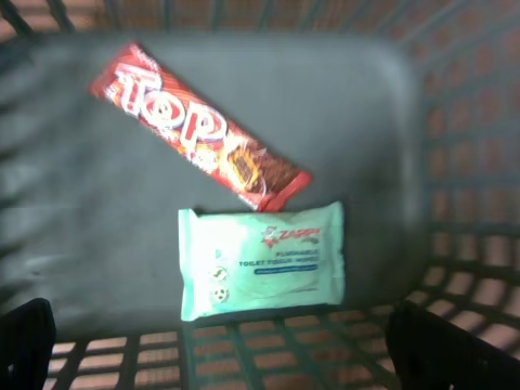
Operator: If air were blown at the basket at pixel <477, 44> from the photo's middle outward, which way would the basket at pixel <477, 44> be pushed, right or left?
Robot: right
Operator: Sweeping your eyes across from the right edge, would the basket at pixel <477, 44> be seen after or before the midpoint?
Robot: before
